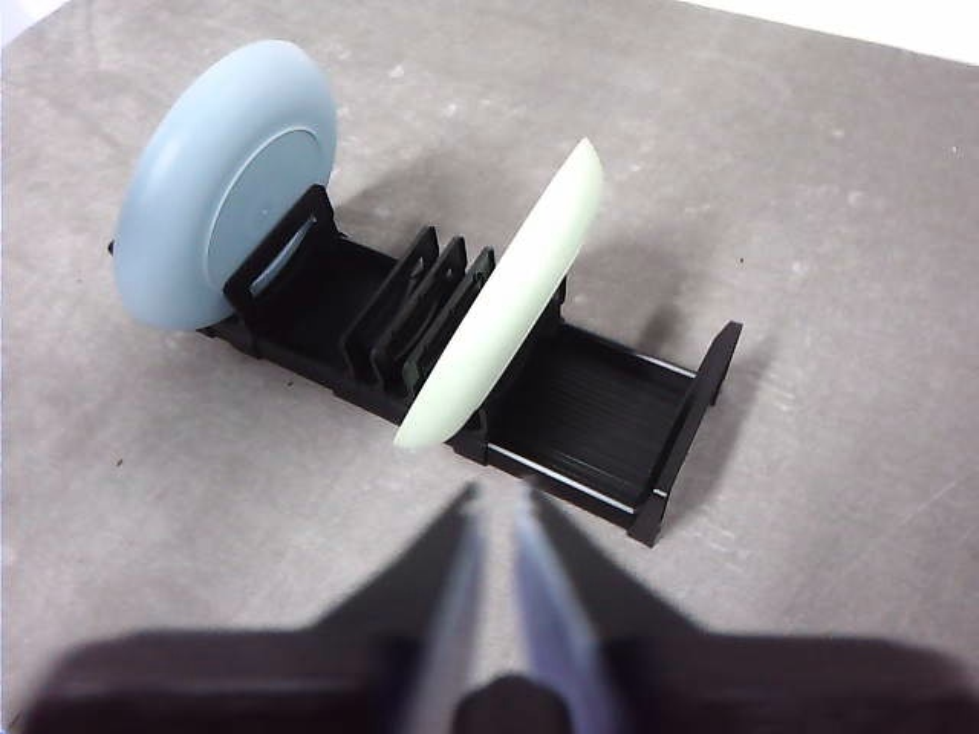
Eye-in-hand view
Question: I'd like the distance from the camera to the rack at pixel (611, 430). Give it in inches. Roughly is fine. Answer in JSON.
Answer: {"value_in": 18}

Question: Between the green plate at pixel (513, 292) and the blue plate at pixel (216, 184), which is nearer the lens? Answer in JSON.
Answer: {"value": "green plate"}

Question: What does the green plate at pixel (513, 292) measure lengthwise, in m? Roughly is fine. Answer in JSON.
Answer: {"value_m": 0.17}

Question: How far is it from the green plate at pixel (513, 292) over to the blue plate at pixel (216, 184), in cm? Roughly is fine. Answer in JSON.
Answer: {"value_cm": 19}

